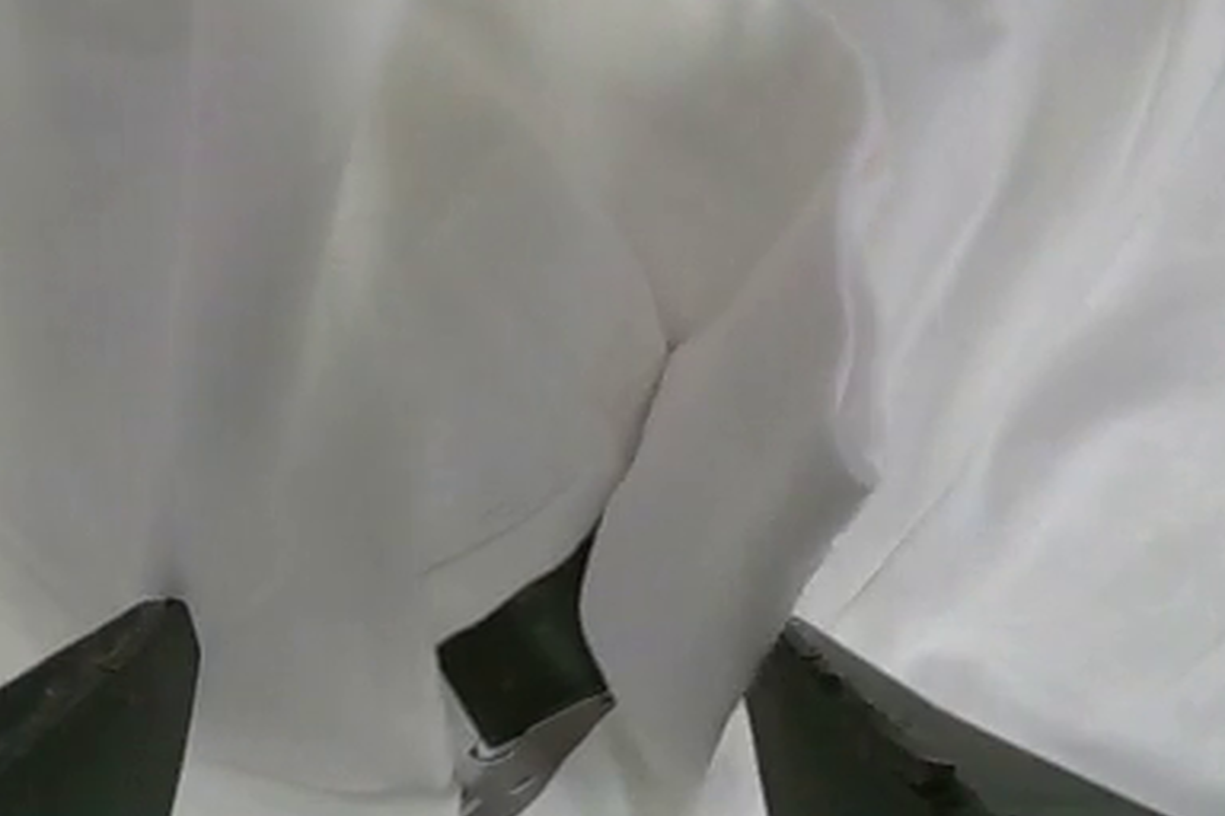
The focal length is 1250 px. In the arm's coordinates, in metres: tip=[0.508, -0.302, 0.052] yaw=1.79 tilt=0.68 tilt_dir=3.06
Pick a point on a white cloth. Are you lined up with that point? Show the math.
White cloth: pixel (282, 167)
Spot straight below the gripper: (417, 567)
Error right in the picture: about -0.018 m
Error up in the picture: about 0.055 m
Picture right, in the arm's axes = (cos(yaw), sin(yaw)) = (cos(1.79), sin(1.79)) = (-0.217, 0.976)
Picture up, in the arm's axes = (-sin(yaw), cos(yaw)) = (-0.976, -0.217)
Move = error right * picture right + error up * picture up = -0.018 * (-0.217, 0.976) + 0.055 * (-0.976, -0.217) = (-0.050, -0.030) m
Target = tip + move = (0.508, -0.302) + (-0.050, -0.030) = (0.458, -0.332) m
Length of the move = sqrt((-0.050)^2 + (-0.030)^2) = 0.058 m
Lined up (within 0.02 m)? 0.058 >= 0.02, so no
